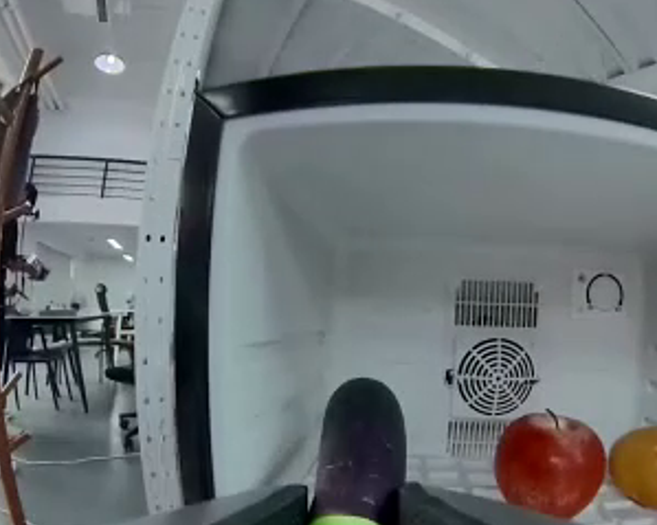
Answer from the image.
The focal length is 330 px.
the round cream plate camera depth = Not in this picture
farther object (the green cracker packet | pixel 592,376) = Not in view
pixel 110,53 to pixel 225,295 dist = 246 inches
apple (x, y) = 554,464
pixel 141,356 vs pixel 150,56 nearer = Pixel 141,356
